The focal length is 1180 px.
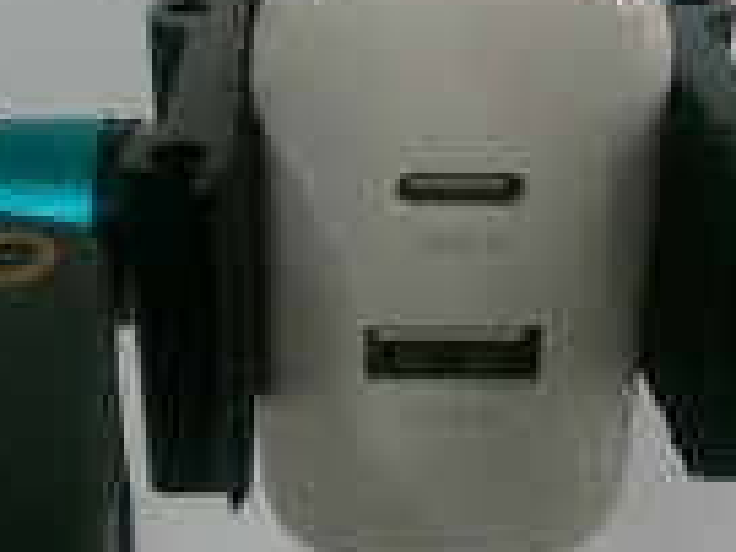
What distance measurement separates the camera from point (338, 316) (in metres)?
0.099

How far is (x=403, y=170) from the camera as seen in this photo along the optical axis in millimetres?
94

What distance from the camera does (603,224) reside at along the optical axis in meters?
0.096

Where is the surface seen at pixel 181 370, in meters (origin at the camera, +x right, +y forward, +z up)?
(-0.014, 0.087, -0.007)

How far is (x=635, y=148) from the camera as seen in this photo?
0.094 m

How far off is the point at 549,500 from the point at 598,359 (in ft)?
0.047

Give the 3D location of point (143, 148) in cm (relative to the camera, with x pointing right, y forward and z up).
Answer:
(-1.6, 8.3, 0.9)

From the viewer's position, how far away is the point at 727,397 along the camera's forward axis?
0.090 m

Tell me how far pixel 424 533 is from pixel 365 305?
0.023 metres

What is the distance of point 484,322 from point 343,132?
0.020 m

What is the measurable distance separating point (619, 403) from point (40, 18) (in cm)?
14.7

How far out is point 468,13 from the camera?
0.088 m

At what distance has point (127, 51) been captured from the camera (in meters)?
0.212

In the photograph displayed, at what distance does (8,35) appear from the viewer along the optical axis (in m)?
0.211

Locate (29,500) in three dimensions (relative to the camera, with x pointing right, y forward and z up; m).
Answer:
(-0.016, 0.057, -0.011)

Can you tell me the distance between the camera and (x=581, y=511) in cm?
10.8
